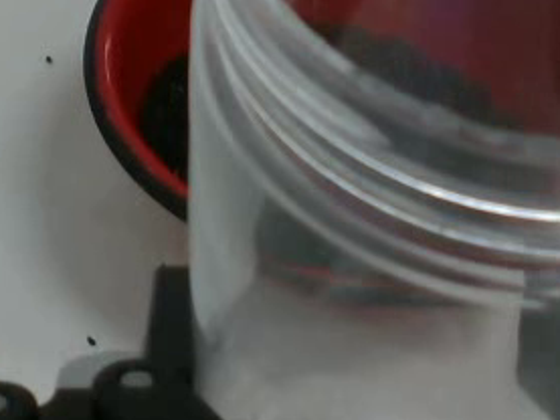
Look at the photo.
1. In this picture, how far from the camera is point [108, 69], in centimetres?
32.9 centimetres.
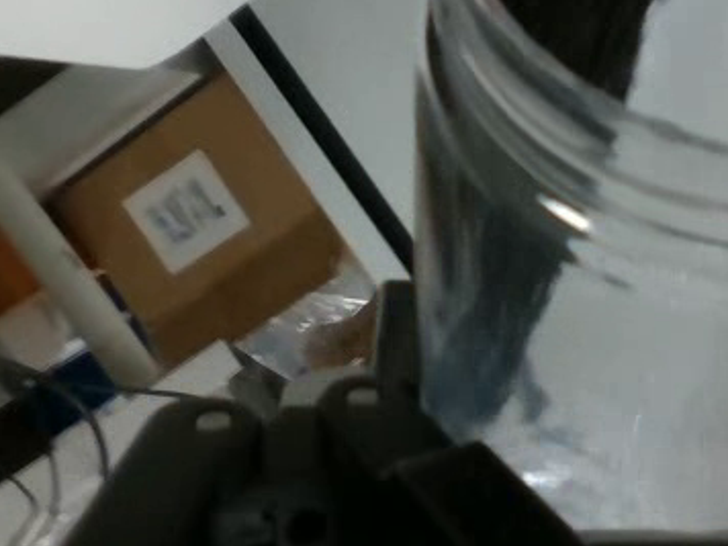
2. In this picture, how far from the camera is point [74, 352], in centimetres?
122.4 centimetres.
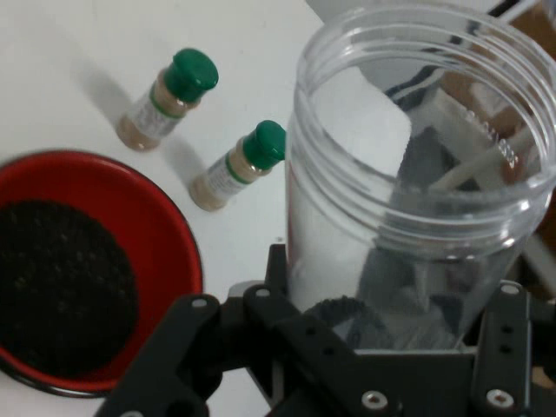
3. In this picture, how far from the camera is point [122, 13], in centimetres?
50.6 centimetres.
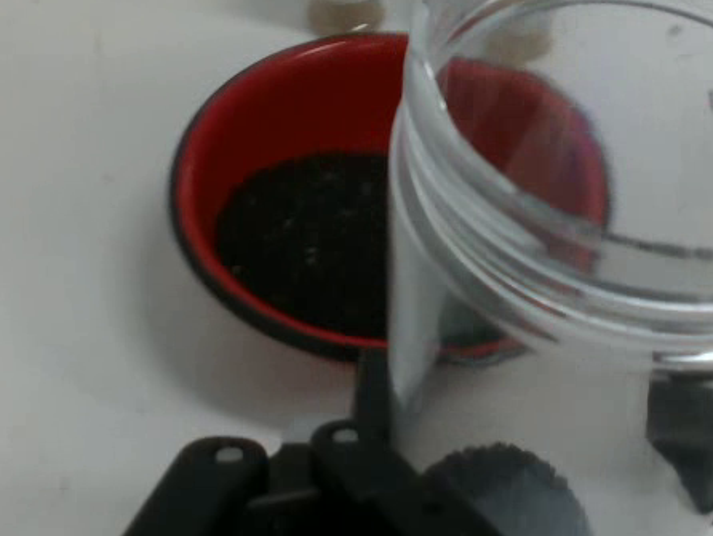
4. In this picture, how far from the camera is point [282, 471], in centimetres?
14.6 centimetres.
